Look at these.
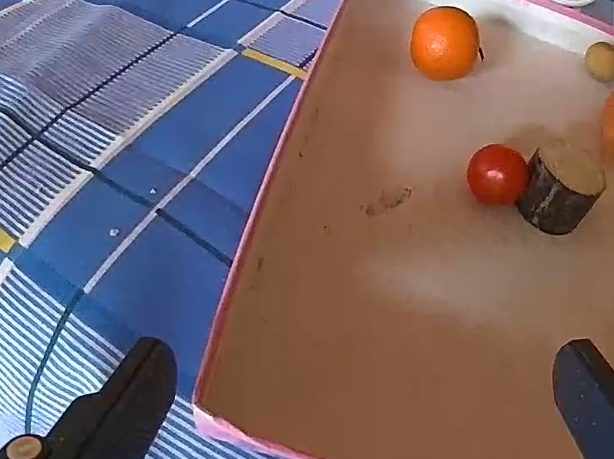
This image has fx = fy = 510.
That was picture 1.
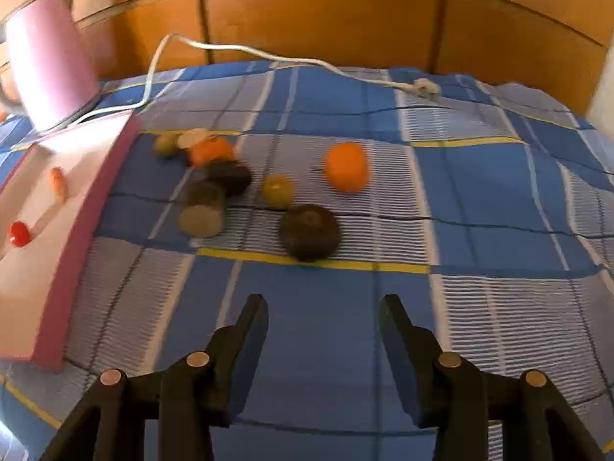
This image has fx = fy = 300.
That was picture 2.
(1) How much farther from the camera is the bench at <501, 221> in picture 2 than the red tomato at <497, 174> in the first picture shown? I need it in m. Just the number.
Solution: 0.031
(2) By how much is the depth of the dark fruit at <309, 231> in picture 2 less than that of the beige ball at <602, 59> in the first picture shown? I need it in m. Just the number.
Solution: 0.106
